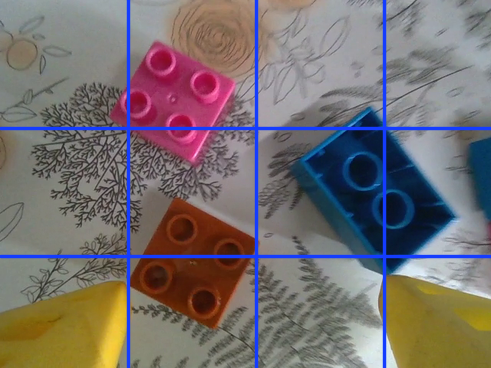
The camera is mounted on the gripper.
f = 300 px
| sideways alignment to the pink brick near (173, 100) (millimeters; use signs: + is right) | -27 |
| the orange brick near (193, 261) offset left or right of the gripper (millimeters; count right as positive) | -19 |
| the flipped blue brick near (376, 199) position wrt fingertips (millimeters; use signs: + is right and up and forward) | [41, 24, 18] |
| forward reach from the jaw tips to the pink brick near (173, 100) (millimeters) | 32 |
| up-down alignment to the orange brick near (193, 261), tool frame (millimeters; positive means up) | 9 |
